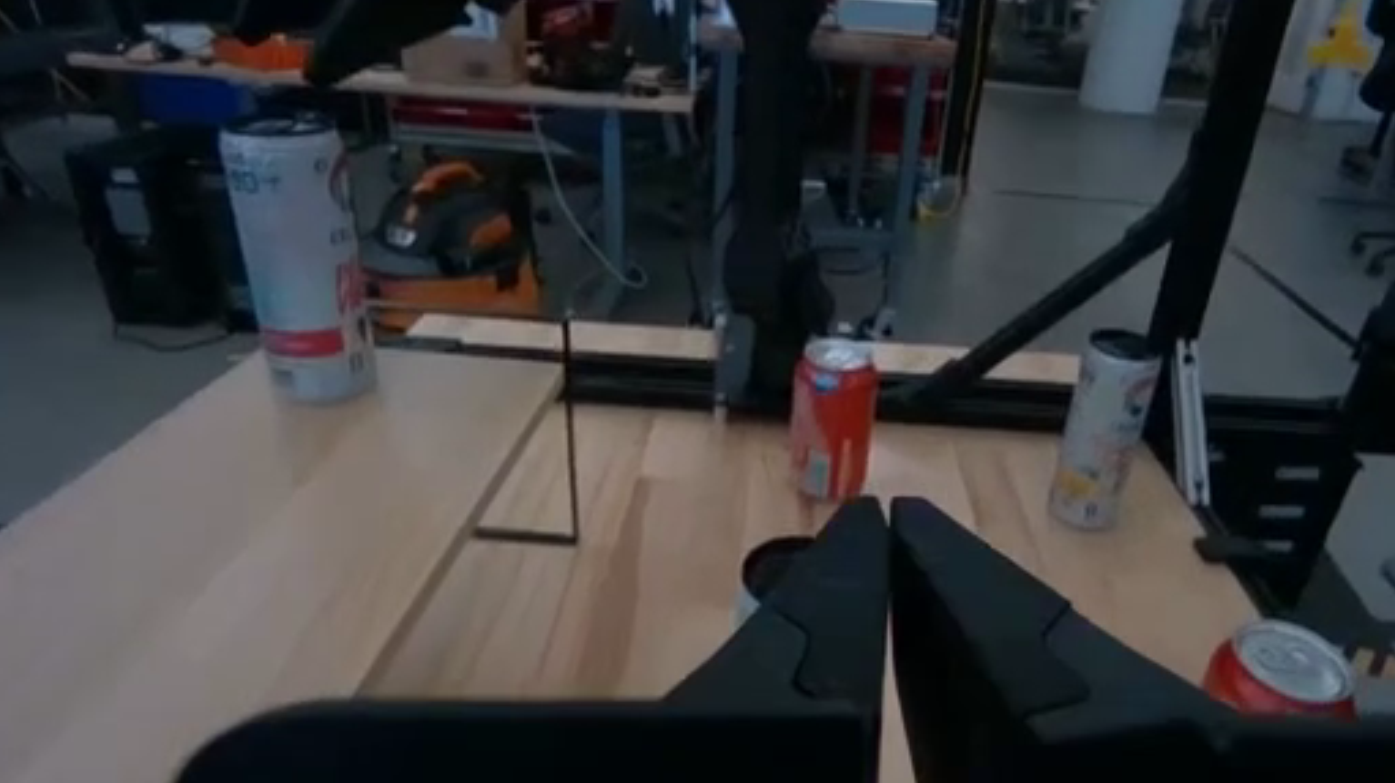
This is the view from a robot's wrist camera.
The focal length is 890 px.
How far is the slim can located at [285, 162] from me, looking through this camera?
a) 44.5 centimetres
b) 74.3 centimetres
a
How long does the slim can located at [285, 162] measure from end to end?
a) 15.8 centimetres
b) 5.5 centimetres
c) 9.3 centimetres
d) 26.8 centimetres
a
